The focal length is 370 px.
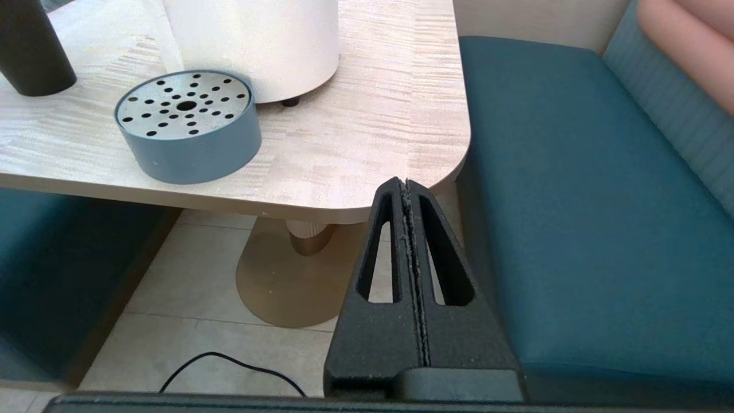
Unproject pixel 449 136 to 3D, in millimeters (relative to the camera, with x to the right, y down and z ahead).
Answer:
(89, -77, 397)

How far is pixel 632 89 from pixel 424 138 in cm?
117.5

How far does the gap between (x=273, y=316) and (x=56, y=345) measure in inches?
18.54

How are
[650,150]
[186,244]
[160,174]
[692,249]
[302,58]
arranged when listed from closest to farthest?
[160,174] → [302,58] → [692,249] → [650,150] → [186,244]

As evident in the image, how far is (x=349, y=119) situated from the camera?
1.354 feet

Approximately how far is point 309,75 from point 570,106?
88.6cm

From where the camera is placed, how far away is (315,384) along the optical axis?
2.968ft

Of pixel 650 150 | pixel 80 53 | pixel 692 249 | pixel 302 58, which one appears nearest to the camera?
pixel 302 58

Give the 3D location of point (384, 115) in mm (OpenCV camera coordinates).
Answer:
(19, -107, 420)

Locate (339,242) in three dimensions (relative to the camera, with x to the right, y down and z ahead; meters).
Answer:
(-0.091, 0.110, 1.185)

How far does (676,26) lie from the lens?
98.4 centimetres

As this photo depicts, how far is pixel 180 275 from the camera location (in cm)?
109.1

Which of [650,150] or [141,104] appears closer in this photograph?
[141,104]

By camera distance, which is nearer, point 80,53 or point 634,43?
point 80,53

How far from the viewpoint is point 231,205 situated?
1.081 ft

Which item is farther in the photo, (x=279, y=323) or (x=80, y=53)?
(x=279, y=323)

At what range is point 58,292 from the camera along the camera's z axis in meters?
0.756

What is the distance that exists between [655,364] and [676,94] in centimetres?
84.5

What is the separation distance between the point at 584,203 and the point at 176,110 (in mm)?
760

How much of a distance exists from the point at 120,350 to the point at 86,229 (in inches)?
13.52

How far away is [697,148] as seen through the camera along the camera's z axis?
0.940 metres

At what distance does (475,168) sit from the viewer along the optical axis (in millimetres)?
880

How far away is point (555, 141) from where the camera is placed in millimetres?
907
